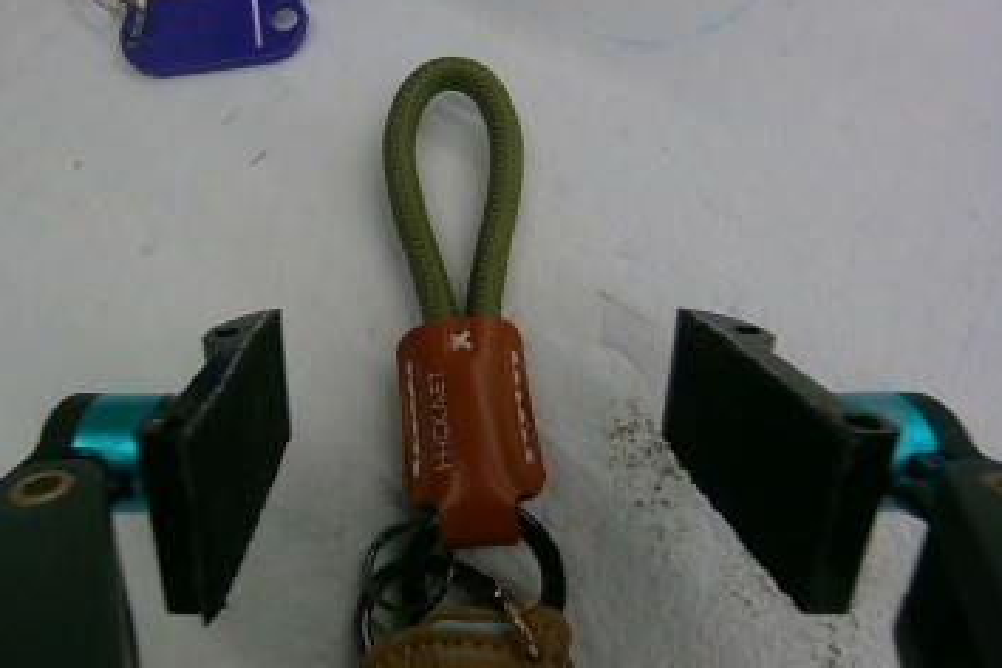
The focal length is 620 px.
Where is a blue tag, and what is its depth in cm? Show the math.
Location: (216, 24)
Edge pixels: (120, 32), (304, 32)
Size in pixels = 304 − 120 = 184 px
Actual size ≈ 4.7 cm
Distance = focal length × actual size / size in pixels = 620 × 4.7 / 184 = 15.8 cm
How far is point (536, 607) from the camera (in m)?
0.096
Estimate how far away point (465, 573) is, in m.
0.107
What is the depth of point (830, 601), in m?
0.068
